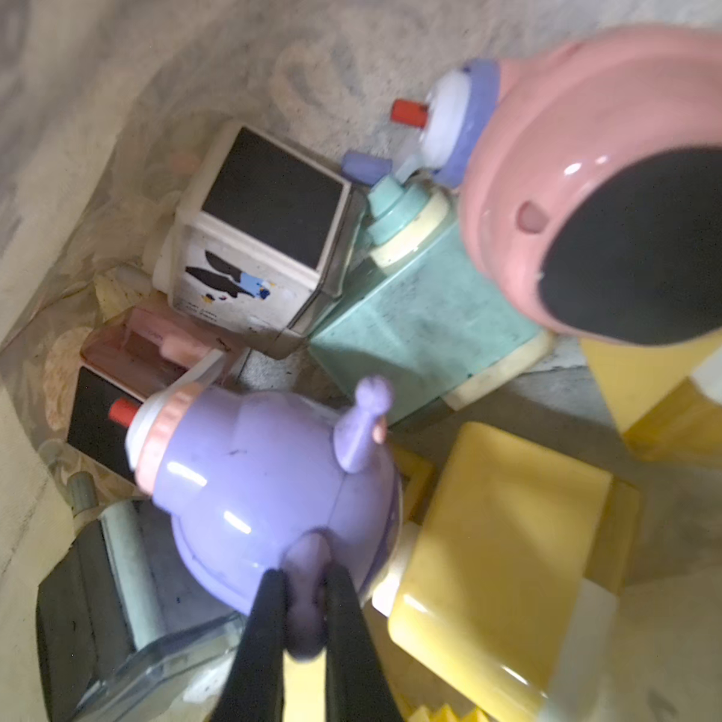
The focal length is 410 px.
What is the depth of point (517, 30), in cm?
12.4
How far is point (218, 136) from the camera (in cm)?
13.7
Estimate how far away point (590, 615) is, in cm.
12.5
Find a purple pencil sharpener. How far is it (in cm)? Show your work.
Position in the image: (273, 479)
Edges: (178, 380), (384, 563)
Span in pixels = sqrt((384 - 178)^2 + (563 - 380)^2) = 276 px
Physical span: about 7.2 cm
Distance = focal length * physical span / span in pixels = 410 * 7.2 / 276 = 10.7 cm
